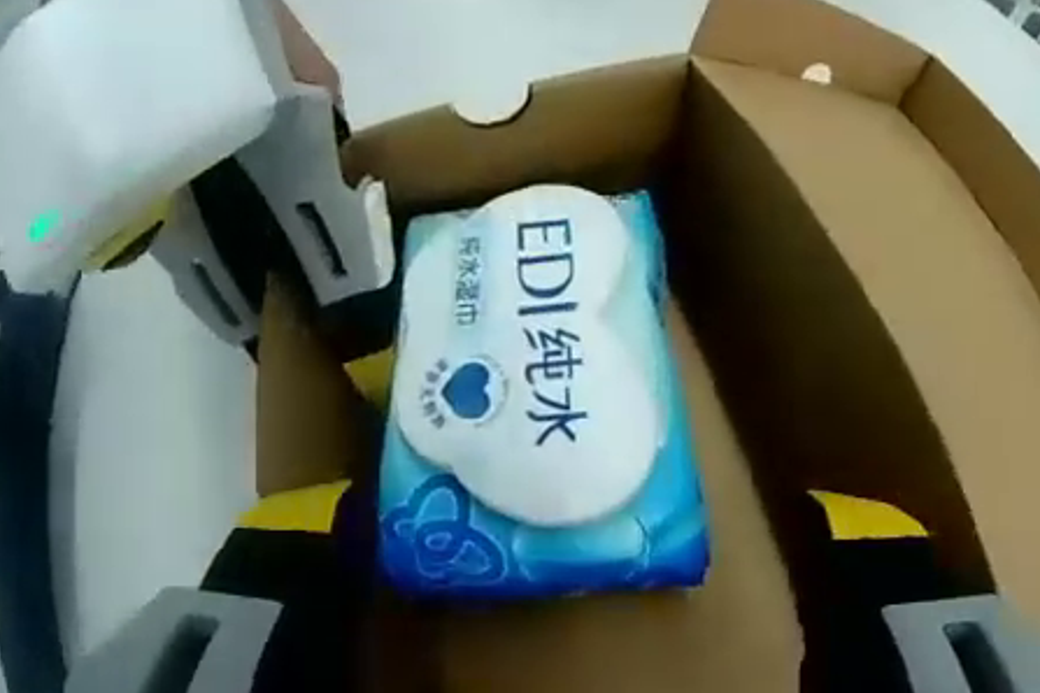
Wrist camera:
Would a 53 millimetres slot accommodate the blue-and-white plastic-wrapped tissue pack widthwise?
Answer: nope
